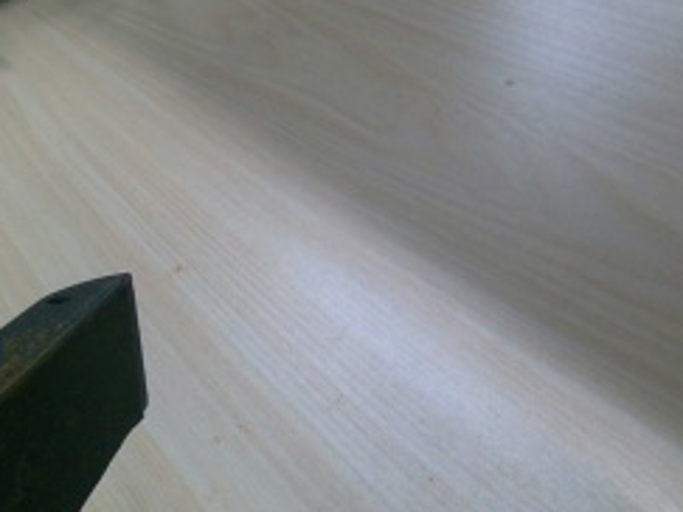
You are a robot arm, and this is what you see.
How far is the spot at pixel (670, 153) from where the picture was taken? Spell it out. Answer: Eighteen centimetres.
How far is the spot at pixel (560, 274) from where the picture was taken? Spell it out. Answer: Seventeen centimetres.
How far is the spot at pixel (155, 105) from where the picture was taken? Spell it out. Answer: Twenty-seven centimetres.
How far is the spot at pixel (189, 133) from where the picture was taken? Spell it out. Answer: Twenty-five centimetres.
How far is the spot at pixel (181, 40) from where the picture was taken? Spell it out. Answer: Thirty centimetres.
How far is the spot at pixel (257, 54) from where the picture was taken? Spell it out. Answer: Twenty-eight centimetres.
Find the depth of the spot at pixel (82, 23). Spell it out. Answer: Thirty-four centimetres.
